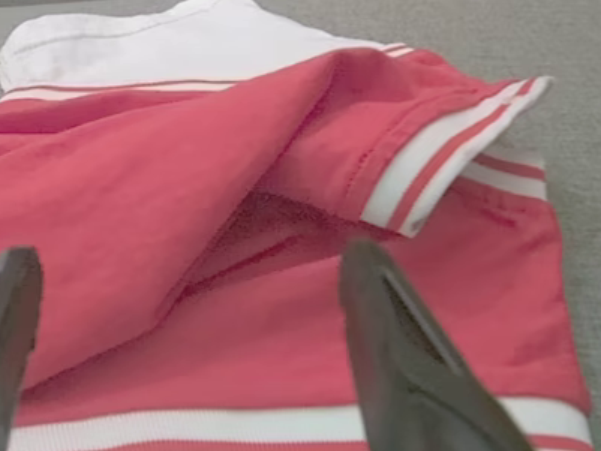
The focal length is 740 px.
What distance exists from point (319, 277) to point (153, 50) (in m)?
0.159

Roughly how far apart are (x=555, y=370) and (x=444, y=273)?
37mm

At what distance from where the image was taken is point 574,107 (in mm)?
281

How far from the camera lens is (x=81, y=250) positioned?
179mm

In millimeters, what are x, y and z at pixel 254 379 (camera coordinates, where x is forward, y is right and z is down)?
(184, -12, 38)

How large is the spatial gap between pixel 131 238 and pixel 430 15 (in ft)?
0.710

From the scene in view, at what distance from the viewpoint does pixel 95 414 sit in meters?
0.174

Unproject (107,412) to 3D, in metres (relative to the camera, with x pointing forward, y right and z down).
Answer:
(0.174, -0.047, 0.045)

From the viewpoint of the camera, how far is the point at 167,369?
0.602 feet

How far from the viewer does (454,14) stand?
1.143 feet

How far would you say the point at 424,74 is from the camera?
9.15 inches

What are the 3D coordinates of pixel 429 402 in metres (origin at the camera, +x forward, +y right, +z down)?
(0.084, 0.014, 0.019)

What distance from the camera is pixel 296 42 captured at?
31.2cm

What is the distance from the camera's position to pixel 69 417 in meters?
0.173

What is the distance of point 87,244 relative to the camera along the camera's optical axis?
180 mm

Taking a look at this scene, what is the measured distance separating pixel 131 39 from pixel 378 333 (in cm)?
26.0
